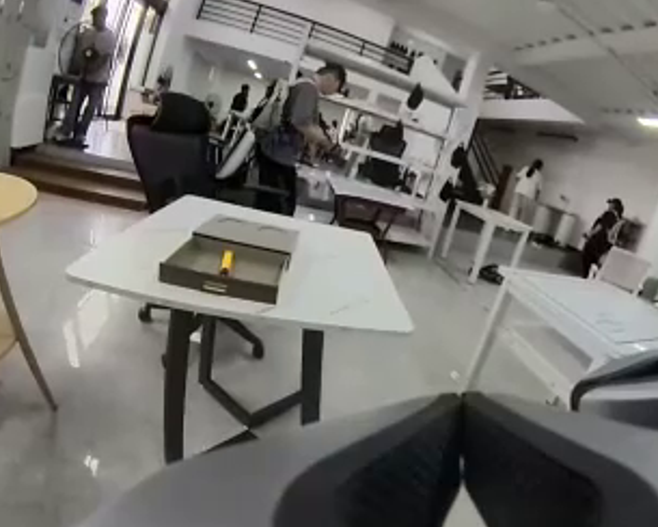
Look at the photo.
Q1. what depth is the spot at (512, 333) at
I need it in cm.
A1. 108.3

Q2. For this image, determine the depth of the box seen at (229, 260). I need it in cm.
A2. 77.1

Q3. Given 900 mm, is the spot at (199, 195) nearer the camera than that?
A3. No.

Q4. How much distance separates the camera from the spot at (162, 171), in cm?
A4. 144.8

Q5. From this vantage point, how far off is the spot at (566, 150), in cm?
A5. 480.1

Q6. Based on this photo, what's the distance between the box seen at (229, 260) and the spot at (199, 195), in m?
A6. 1.071

